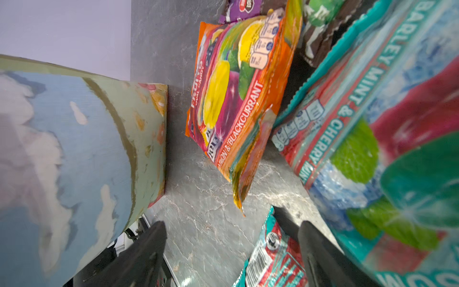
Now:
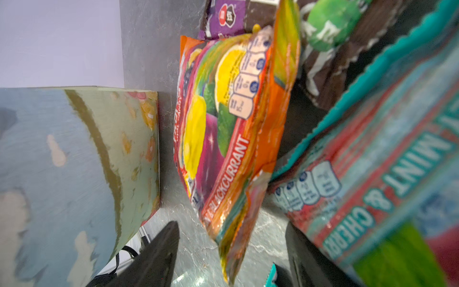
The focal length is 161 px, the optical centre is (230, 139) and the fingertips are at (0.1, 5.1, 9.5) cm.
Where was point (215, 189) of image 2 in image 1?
[234, 126]
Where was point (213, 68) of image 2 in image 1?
[236, 38]
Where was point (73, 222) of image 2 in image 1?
[98, 173]
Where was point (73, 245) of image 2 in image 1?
[99, 194]
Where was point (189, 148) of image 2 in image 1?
[211, 102]
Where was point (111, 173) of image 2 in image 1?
[128, 142]
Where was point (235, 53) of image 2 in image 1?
[256, 25]
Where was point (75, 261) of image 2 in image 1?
[101, 211]
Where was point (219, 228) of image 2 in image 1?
[235, 157]
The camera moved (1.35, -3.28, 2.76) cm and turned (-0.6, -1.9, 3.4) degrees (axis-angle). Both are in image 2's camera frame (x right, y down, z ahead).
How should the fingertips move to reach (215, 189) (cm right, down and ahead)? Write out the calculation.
In image 1: (234, 126)
Lens distortion: small
Corrected for the turn = (234, 126) rotated by (0.6, 1.9, -3.4) degrees = (239, 124)
Disparity in y = 124 - 189 = -65 px
Pixels from centre = 124 - 139 = -15 px
Depth = (focal length * move down - pixels from centre * move ahead) / disparity = (161 * (-3.28) - (-15) * 2.76) / (-65) = (-528.08 - (-41.4)) / (-65) = -486.68 / (-65) = 7.5 cm
Right of the camera = (x - centre x) * depth / focal length = (215 - 230) * 7.5 / 161 = -0.7 cm
Down from the camera = (y - centre y) * depth / focal length = (189 - 139) * 7.5 / 161 = 2.3 cm
Offset = (right, down, depth) - fingertips = (-0.7, 2.3, 7.5) - (0.1, 5.1, 9.5) = (-0.8, -2.8, -2.0) cm
Between the fingers? no
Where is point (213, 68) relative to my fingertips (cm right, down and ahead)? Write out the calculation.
In image 1: (236, 38)
Lens distortion: small, but non-square pixels can throw off triangulation
Depth by eye ~ 8.6 cm
Right of the camera ~ -0.9 cm
Down from the camera ~ -3.5 cm
Offset = (right, down, depth) - fingertips = (-0.9, -3.5, 8.6) - (0.1, 5.1, 9.5) = (-1.0, -8.6, -0.9) cm
Between the fingers? no
